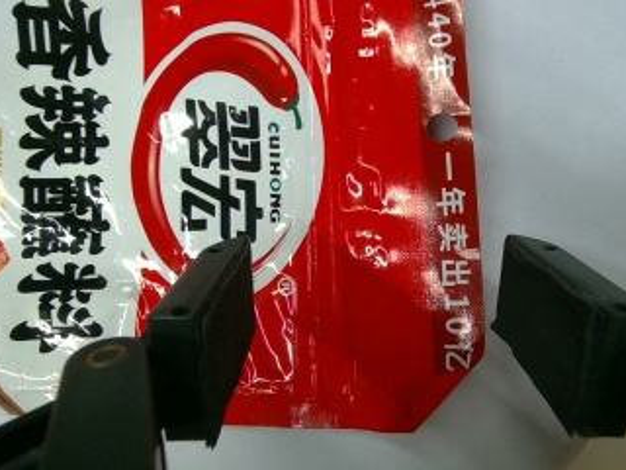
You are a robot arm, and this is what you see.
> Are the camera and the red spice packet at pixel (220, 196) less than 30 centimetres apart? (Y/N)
Y
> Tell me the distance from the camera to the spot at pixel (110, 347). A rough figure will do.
About 7 centimetres.
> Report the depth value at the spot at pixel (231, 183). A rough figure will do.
I'd say 13 centimetres.
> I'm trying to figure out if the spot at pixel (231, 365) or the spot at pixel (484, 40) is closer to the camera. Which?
The spot at pixel (231, 365), I think.
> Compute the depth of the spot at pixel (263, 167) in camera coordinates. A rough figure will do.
13 centimetres, roughly.
